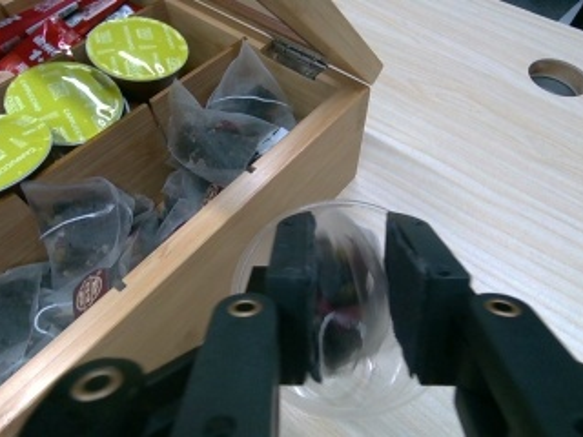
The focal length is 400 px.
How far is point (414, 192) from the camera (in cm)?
26.4
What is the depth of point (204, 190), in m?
0.19
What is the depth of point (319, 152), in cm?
19.7
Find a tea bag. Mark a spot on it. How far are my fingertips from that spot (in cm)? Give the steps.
Where the fingertips would meet: at (345, 241), depth ~ 11.2 cm
Tea bag: at (248, 93), depth ~ 20.6 cm
Ahead = object depth - fingertip depth = 20.6 - 11.2 = 9.4 cm
Right of the fingertips ~ -4.3 cm
Down from the fingertips ~ -7.1 cm
Distance = sqrt(ahead**2 + right**2 + down**2) = sqrt(9.4**2 + (-4.3)**2 + (-7.1)**2) = 12.5 cm
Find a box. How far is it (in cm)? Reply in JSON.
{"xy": [143, 325], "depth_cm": 14.9}
